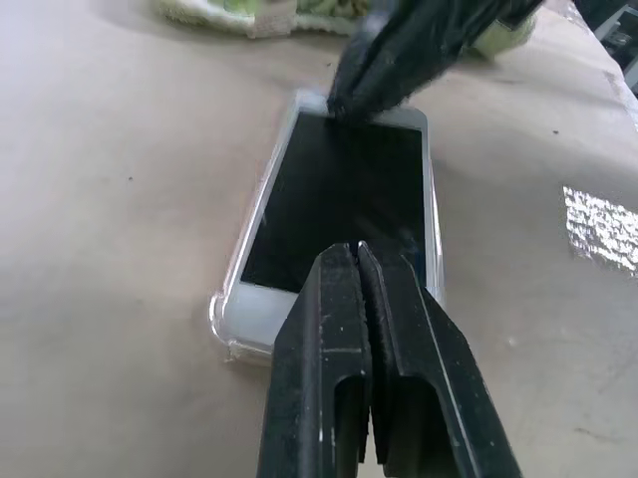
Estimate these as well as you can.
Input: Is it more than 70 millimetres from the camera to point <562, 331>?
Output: Yes.
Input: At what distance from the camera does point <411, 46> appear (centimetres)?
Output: Around 12.6 centimetres.
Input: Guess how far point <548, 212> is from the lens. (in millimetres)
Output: 152 millimetres or so.
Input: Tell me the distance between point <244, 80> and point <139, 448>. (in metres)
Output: Straight line: 0.139 metres.
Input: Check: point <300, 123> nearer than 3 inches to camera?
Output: No.
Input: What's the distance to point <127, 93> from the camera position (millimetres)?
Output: It's about 145 millimetres away.
